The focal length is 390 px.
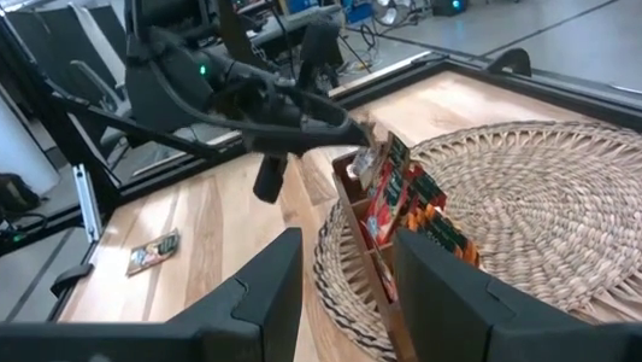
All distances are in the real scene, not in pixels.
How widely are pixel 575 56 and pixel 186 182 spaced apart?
3.012 metres

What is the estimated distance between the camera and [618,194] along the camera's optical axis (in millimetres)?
357

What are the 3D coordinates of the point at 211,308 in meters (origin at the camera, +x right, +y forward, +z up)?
(-0.018, 0.063, -0.021)

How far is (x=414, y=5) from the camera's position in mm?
4987

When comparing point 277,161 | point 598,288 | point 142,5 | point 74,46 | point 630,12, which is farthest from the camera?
point 74,46

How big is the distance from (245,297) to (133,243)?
61.5 centimetres

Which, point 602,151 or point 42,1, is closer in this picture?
point 602,151

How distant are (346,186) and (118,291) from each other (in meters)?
0.330

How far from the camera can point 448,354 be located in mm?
74

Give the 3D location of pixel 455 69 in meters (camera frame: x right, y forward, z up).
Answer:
(0.261, 0.760, 0.216)

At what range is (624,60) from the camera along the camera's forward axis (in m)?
2.466

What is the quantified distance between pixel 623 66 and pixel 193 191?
9.186 feet

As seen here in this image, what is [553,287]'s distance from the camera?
0.301m

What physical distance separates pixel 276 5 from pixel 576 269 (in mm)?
1084

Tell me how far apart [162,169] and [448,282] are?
82.1cm

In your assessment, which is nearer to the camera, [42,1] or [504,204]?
[504,204]

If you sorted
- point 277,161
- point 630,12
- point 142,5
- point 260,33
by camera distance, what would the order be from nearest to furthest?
point 142,5 → point 277,161 → point 260,33 → point 630,12

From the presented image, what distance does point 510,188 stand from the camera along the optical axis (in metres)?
0.413

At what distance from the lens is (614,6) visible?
3.326m

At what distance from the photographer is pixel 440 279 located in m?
0.076

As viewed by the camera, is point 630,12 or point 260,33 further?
point 630,12

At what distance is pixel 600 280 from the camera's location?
0.293 metres

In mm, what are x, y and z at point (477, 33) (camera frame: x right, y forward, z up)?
(1514, 3784, 1430)
